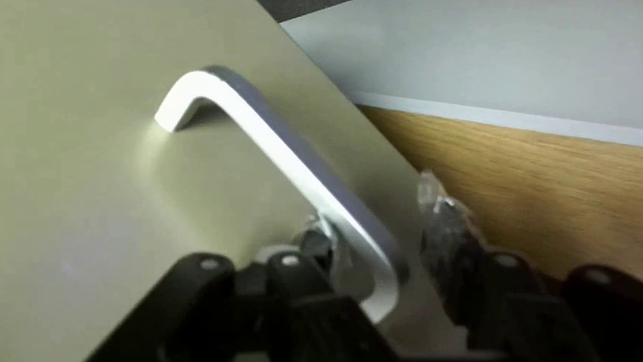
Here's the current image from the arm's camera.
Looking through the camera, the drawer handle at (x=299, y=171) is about 16.6 centimetres away.
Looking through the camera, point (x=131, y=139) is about 18.1 centimetres away.
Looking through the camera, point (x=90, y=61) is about 18.7 centimetres away.
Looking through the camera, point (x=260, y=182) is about 20.0 centimetres away.
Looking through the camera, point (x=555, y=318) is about 10.1 centimetres away.
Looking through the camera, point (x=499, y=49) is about 61.0 centimetres away.
